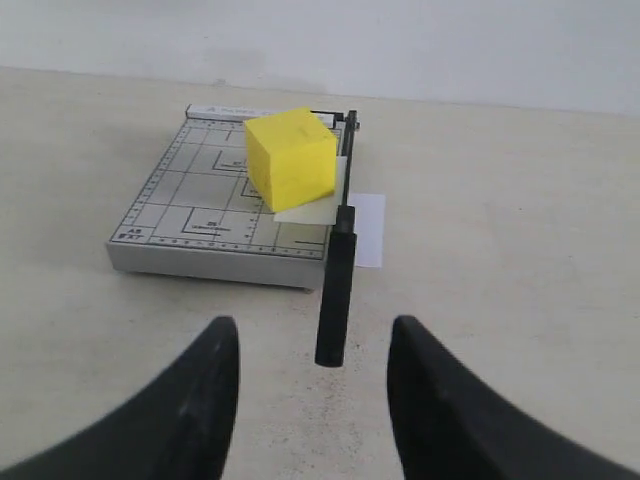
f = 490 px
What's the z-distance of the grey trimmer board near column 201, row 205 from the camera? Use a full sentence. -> The grey trimmer board near column 201, row 205 has a depth from the camera of 43.2 cm.
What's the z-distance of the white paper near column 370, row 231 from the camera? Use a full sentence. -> The white paper near column 370, row 231 has a depth from the camera of 46.6 cm.
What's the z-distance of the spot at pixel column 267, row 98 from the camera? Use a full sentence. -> The spot at pixel column 267, row 98 has a depth from the camera of 67.3 cm.
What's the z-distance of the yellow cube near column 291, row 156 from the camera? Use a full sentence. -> The yellow cube near column 291, row 156 has a depth from the camera of 39.6 cm.
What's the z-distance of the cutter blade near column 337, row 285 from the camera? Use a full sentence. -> The cutter blade near column 337, row 285 has a depth from the camera of 32.5 cm.
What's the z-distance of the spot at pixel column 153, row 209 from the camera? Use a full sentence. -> The spot at pixel column 153, row 209 has a depth from the camera of 42.7 cm.
